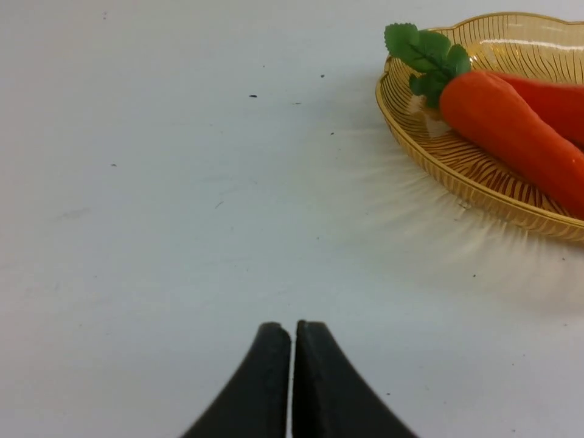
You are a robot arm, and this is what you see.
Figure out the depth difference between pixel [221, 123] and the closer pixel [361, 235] Pixel [221, 123] sits 3 inches further back.
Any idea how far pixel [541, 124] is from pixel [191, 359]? ~9 inches
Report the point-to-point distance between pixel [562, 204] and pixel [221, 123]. About 9 inches, straight-line.
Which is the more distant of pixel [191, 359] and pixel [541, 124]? I'd go with pixel [541, 124].
